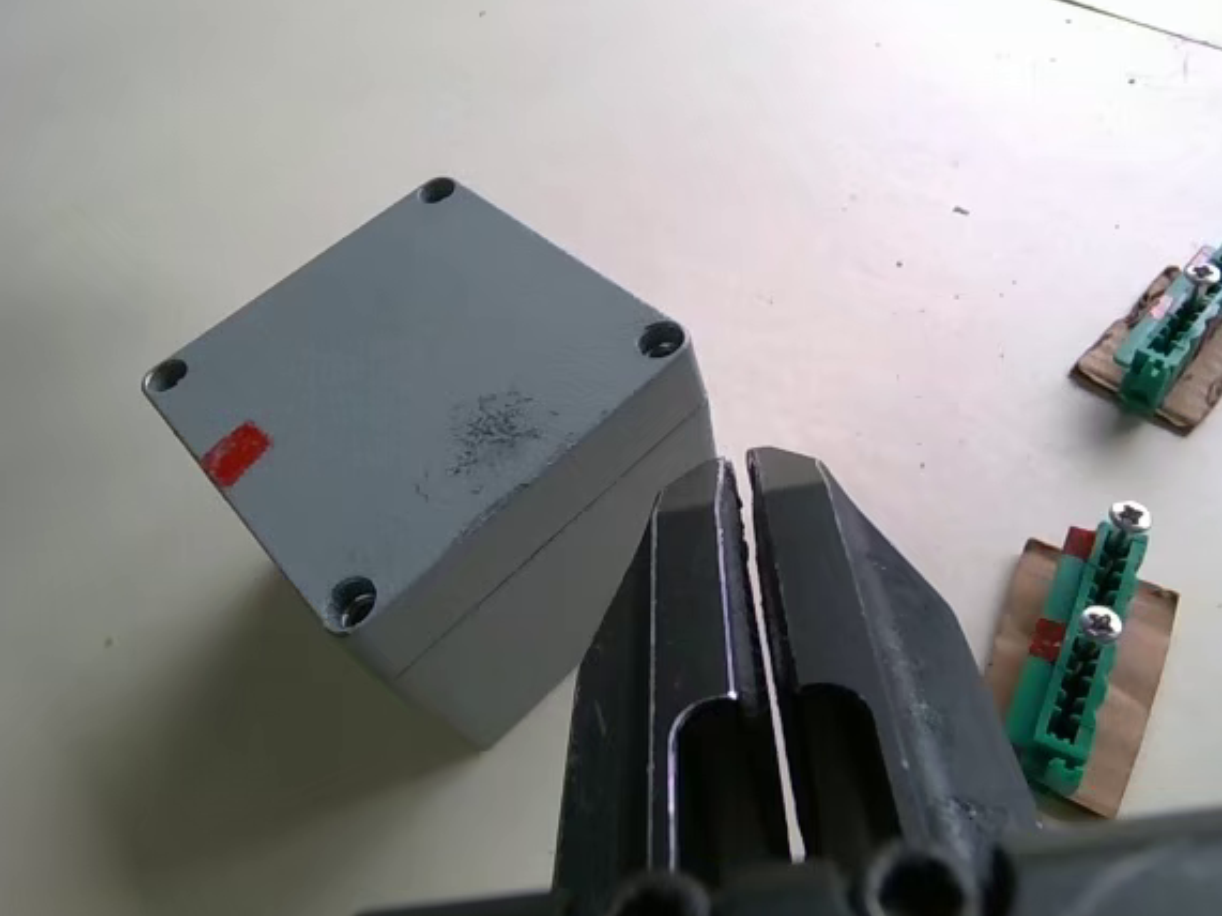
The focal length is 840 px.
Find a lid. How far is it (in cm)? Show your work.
Pixel: (429, 390)
Opposite edges: (257, 538), (572, 258)
Apparent size = √((572 - 257)² + (538 - 258)²) = 421 px
Real size ≈ 6.8 cm
Depth = focal length × real size / apparent size = 840 × 6.8 / 421 = 13.6 cm
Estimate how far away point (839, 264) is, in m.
0.216
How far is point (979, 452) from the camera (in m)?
0.180
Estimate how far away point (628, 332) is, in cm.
13.6
